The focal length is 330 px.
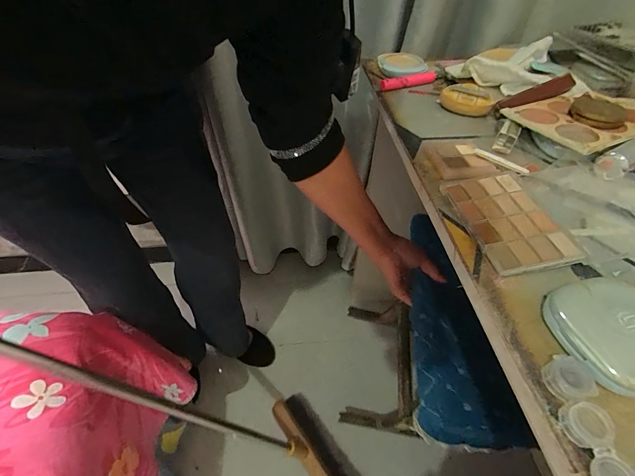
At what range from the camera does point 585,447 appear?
0.173 m

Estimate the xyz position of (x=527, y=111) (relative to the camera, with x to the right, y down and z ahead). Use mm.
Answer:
(247, -149, 388)

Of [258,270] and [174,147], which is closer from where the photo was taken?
[174,147]

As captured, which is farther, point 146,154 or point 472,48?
point 472,48

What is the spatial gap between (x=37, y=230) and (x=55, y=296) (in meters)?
0.872

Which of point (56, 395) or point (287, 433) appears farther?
point (287, 433)

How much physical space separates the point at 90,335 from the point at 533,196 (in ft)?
1.991

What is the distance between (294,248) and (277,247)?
2.93 inches

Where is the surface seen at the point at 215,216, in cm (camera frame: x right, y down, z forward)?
(-17.8, -3.8, 57.8)

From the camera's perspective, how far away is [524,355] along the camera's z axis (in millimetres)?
210

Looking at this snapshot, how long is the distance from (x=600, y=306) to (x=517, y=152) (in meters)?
0.211

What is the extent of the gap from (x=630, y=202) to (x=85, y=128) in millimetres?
589

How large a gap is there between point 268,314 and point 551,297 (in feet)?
2.893

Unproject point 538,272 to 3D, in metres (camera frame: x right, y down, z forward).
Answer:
(0.171, 0.027, 0.256)

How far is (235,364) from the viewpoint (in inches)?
35.76

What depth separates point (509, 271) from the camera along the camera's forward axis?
252mm

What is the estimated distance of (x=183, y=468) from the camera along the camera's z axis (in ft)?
2.451

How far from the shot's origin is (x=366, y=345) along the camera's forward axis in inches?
39.35

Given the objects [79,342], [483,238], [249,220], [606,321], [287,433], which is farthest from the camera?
[249,220]

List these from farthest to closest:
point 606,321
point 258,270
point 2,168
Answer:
point 258,270
point 2,168
point 606,321

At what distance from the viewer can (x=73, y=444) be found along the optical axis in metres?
0.417

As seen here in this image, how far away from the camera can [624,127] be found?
0.355 meters

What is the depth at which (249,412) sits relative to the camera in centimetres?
83.6
